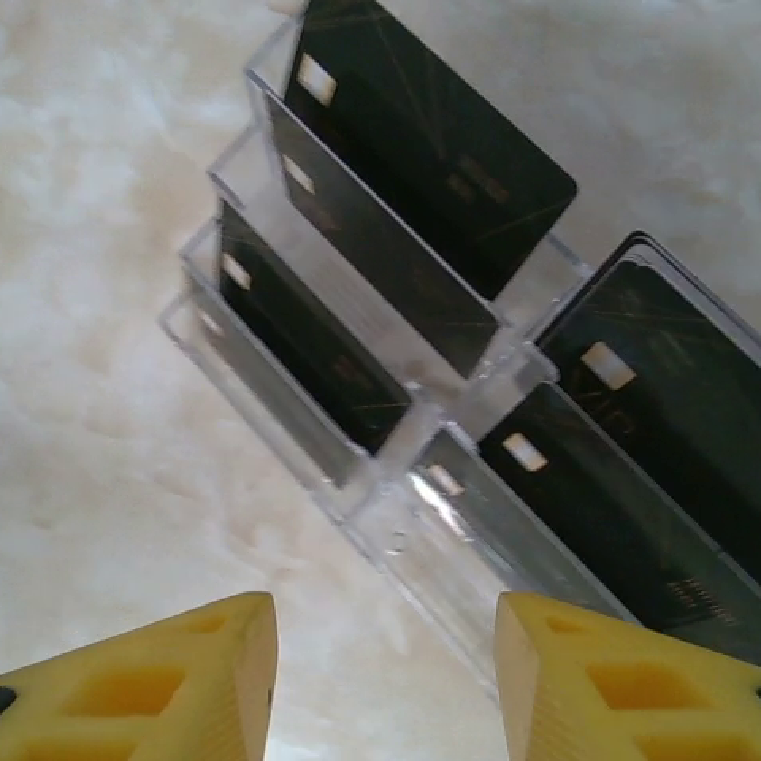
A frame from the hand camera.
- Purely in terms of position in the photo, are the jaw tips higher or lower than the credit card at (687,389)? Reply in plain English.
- The jaw tips are lower in the photo.
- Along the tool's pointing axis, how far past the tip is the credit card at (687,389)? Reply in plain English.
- I'd say 4.8 cm.
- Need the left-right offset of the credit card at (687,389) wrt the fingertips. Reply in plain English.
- Just about 6.3 cm to the right.
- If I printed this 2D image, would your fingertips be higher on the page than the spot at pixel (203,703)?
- Yes.
